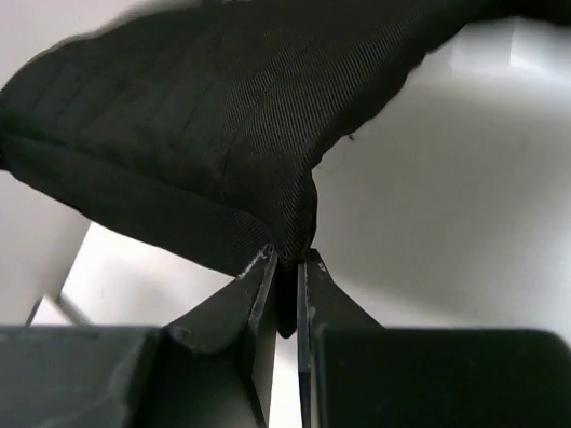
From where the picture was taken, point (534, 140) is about 0.41 m away.
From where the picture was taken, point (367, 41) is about 0.16 m away.
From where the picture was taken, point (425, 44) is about 0.16 m away.
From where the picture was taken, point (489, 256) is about 0.40 m away.
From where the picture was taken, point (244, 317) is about 0.08 m away.
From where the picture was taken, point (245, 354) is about 0.07 m away.
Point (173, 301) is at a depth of 0.66 m.
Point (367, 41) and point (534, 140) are 0.33 m apart.
